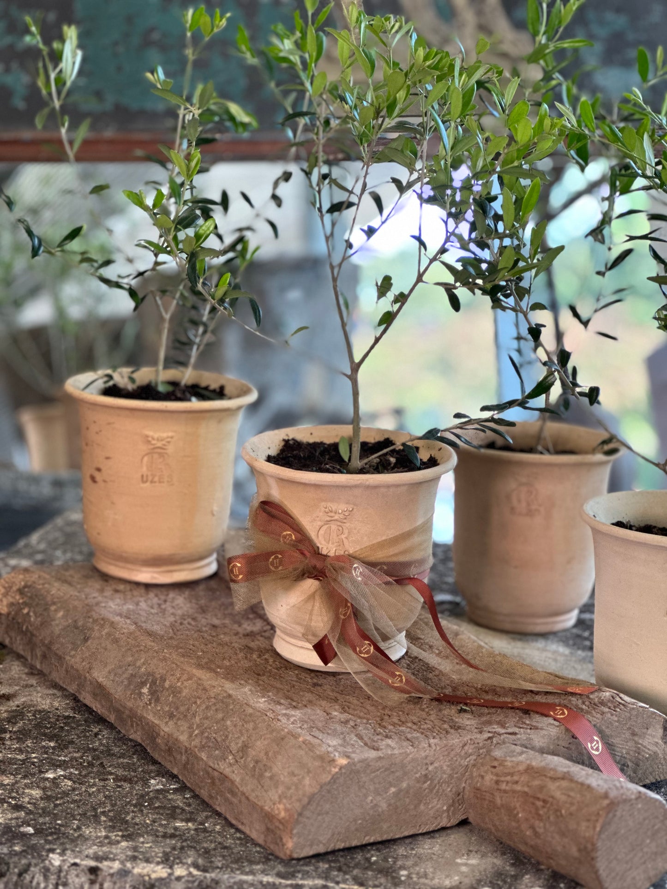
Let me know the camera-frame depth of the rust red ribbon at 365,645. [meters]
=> About 0.987m
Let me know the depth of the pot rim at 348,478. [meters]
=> About 0.974m
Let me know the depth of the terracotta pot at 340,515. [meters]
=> About 0.992m
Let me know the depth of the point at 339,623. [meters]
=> About 0.992m
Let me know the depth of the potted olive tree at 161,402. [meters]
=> About 1.133m
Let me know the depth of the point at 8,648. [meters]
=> About 1.166m
